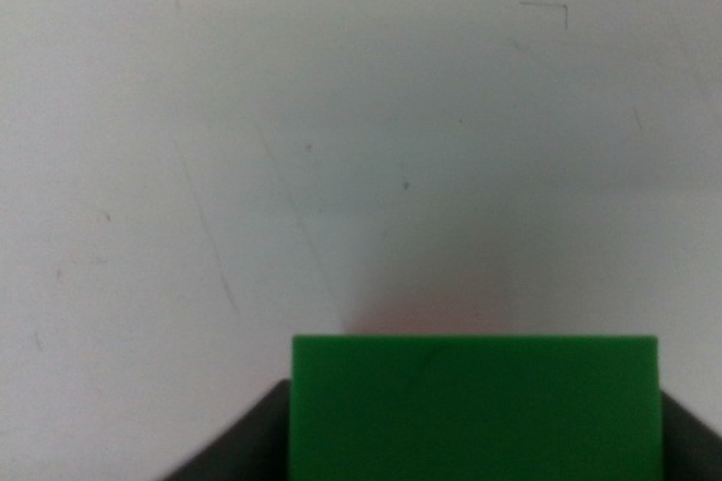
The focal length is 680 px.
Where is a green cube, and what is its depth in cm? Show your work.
Position in the image: (460, 430)
Edges: (290, 432), (661, 432)
Size in the image = 661 - 290 = 371 px
Actual size ≈ 5.2 cm
Distance = focal length · actual size / size in the image = 680 · 5.2 / 371 = 9.5 cm
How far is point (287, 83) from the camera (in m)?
0.193
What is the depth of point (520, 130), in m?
0.198
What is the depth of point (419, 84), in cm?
19.7
